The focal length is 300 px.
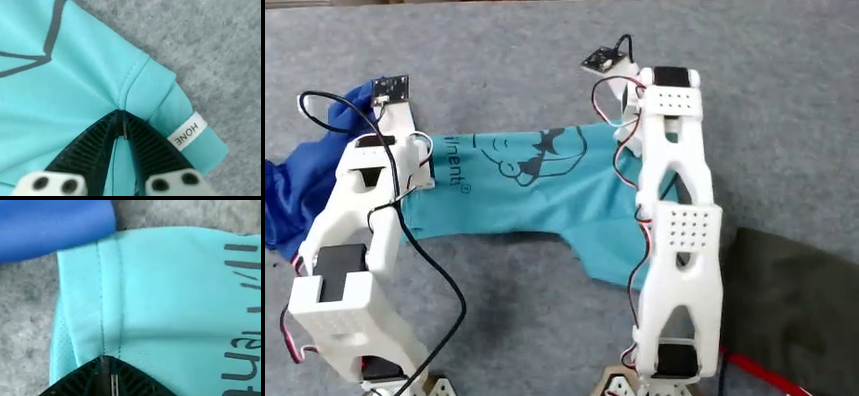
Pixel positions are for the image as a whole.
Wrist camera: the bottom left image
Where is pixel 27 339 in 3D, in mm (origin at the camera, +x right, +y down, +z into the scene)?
(-40, 16, 118)

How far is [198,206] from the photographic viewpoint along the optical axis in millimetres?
114

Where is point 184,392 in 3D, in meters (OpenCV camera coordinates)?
(0.021, 0.037, 0.118)

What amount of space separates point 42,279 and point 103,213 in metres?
0.042

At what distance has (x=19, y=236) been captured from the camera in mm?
84

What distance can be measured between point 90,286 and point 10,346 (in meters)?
0.047

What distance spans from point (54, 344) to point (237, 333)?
6.9 centimetres

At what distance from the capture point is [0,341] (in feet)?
0.387

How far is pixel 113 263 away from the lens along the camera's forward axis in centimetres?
9.7

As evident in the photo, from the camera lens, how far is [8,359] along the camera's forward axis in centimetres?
11.9

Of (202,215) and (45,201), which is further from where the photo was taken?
(202,215)

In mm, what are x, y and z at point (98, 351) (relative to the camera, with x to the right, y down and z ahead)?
(-11, 19, 110)

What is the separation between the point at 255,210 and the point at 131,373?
0.074 metres

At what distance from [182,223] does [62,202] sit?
48 mm

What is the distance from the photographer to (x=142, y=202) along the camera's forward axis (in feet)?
0.372

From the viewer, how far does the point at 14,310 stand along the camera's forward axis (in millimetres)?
117

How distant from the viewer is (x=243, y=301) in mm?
111

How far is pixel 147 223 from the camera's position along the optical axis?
0.114 metres

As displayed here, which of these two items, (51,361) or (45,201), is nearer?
(45,201)

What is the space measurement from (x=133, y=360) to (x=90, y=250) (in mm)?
45

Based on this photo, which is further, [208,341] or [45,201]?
[208,341]
